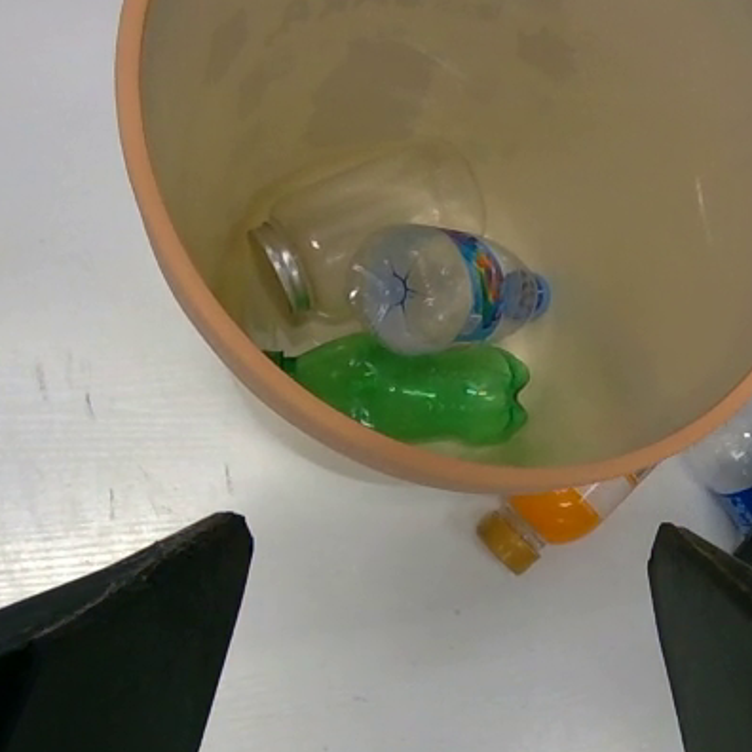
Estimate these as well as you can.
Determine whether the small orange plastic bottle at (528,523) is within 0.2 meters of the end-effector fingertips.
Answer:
no
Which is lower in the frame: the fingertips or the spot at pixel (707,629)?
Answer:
the spot at pixel (707,629)
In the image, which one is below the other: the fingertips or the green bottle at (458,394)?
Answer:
the fingertips
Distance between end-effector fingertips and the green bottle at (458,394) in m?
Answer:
0.267
